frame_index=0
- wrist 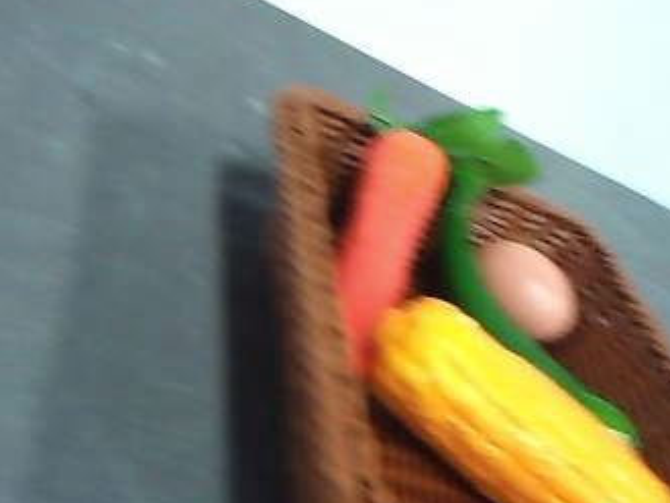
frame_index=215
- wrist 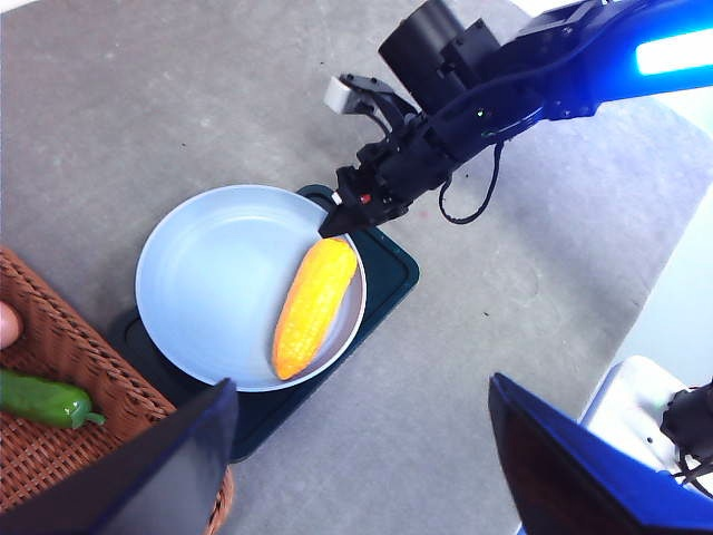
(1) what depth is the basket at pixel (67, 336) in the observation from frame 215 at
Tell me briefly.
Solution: Roughly 0.376 m.
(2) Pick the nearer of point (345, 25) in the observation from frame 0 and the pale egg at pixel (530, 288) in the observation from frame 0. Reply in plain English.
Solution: The pale egg at pixel (530, 288) in the observation from frame 0, it seems.
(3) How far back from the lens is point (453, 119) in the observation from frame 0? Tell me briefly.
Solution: Maybe 0.433 m.
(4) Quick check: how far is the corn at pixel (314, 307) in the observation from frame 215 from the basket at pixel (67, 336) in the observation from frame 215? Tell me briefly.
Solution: That's roughly 0.191 m.
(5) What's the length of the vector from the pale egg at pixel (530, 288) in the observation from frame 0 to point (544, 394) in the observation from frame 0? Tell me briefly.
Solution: I'd say 0.117 m.
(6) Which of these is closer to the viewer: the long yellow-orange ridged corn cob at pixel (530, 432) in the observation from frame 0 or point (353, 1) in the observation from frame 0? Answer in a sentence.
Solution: It looks like the long yellow-orange ridged corn cob at pixel (530, 432) in the observation from frame 0 is nearer.
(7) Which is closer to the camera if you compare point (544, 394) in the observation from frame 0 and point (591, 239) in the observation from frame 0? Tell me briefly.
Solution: Going with point (544, 394) in the observation from frame 0.
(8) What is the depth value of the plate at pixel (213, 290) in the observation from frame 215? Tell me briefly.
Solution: Maybe 0.481 m.
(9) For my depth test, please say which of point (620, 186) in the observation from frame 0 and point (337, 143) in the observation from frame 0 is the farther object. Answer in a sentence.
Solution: Point (620, 186) in the observation from frame 0 is the more distant one.
